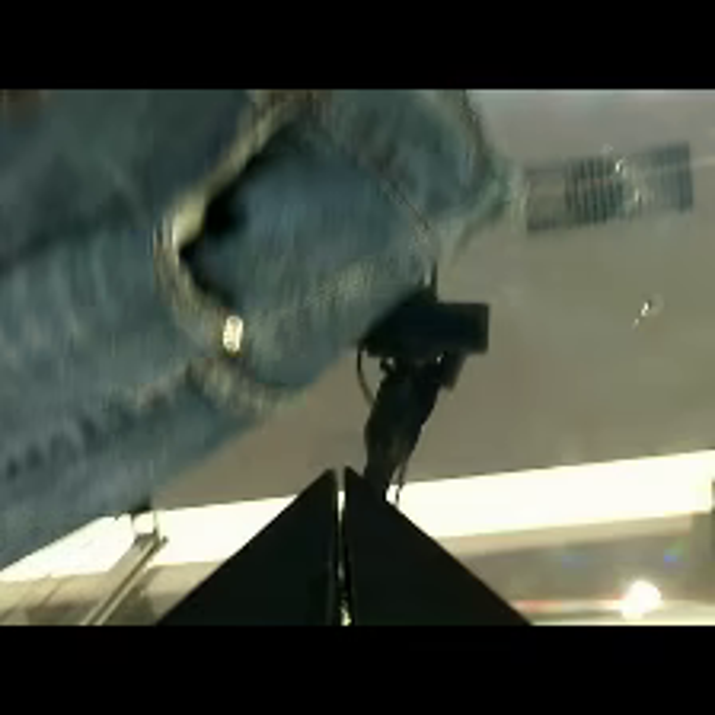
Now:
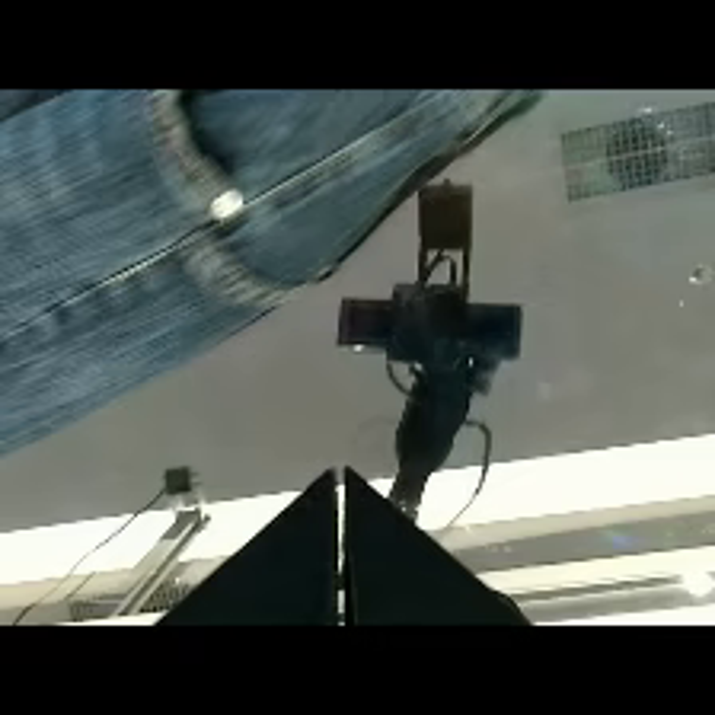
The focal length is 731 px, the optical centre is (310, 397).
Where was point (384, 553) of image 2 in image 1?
on the gripper
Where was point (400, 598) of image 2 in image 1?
on the gripper
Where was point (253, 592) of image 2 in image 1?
on the gripper
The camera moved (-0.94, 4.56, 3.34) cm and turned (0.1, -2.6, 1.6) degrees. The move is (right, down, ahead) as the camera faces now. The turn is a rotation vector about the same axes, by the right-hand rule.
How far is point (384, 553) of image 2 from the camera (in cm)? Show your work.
In image 1: it moves with the camera, so can't triangulate
Depth ≈ 12.1 cm
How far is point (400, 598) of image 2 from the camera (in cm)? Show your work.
In image 1: it moves with the camera, so can't triangulate
Depth ≈ 10.6 cm
